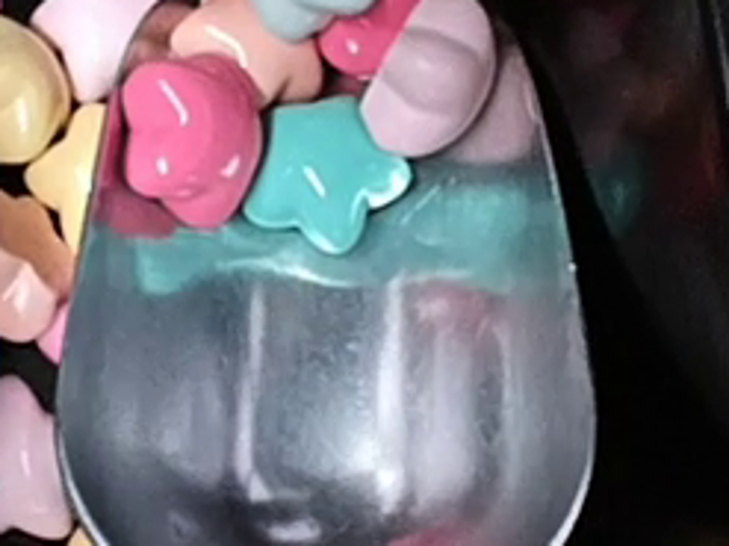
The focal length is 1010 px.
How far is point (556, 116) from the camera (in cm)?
13.1
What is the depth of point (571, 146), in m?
0.126
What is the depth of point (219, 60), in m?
0.133
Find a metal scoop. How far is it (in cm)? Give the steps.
Position in the image: (329, 455)
Edge pixels: (77, 514), (584, 481)
Span in pixels = √((584 − 77)² + (514 − 481)²) = 508 px
Real span ≈ 5.3 cm
Depth = focal length × real span ÷ span in pixels = 1010 × 5.3 ÷ 508 = 10.5 cm
